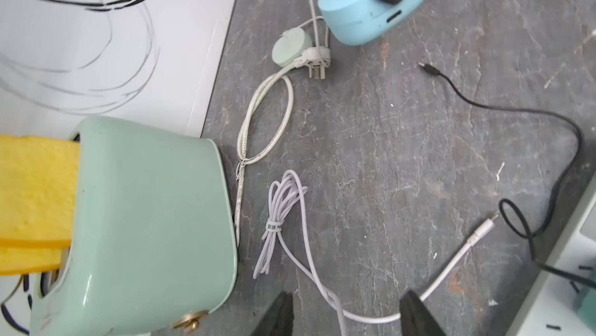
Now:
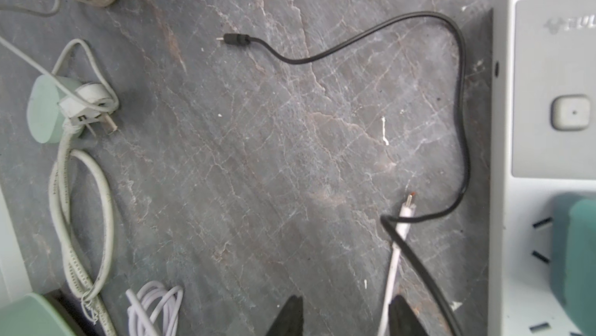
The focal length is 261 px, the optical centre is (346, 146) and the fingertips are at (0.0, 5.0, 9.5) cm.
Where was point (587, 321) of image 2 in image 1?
[591, 312]
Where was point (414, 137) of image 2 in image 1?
[519, 185]
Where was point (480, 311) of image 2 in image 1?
[508, 315]
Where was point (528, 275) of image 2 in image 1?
[561, 294]
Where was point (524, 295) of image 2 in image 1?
[552, 303]
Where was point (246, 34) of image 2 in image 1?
[438, 69]
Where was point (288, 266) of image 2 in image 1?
[386, 216]
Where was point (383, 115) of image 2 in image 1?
[504, 161]
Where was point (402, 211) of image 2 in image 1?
[483, 224]
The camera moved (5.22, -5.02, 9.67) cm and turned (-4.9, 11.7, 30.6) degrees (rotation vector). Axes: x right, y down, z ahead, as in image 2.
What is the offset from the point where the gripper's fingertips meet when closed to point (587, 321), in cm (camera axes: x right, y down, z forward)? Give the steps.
Same point in image 1: (591, 312)
Lens distortion: small
Corrected for the turn = (591, 312) rotated by (4.9, -11.7, -30.6) degrees = (536, 154)
Parallax in y = 154 - 321 = -167 px
Pixels from centre = 154 - 146 = 8 px
Depth = (focal length × move down - pixels from centre × move ahead) / parallax = (261 × (-5.02) - 8 × 9.67) / (-167) = (-1310.22 - 77.36) / (-167) = -1387.58 / (-167) = 8.3 cm
Right of the camera ≈ 7.7 cm
Down from the camera ≈ 5.2 cm
Offset = (right, down, depth) - fingertips = (7.7, 5.2, 8.3) - (0.0, 5.0, 9.5) = (7.7, 0.2, -1.2) cm
Would the fingertips close on that exact spot? no
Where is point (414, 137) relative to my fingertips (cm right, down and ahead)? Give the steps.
Same point in image 1: (519, 185)
Lens distortion: small, but non-square pixels can throw off triangulation
Estimated depth ≈ 14.8 cm
Right of the camera = (x - centre x) × depth / focal length = (414 - 346) × 14.8 / 261 = 3.9 cm
Down from the camera = (y - centre y) × depth / focal length = (137 - 146) × 14.8 / 261 = -0.5 cm
Offset = (right, down, depth) - fingertips = (3.9, -0.5, 14.8) - (0.0, 5.0, 9.5) = (3.9, -5.5, 5.3) cm
Would the fingertips close on that exact spot? no
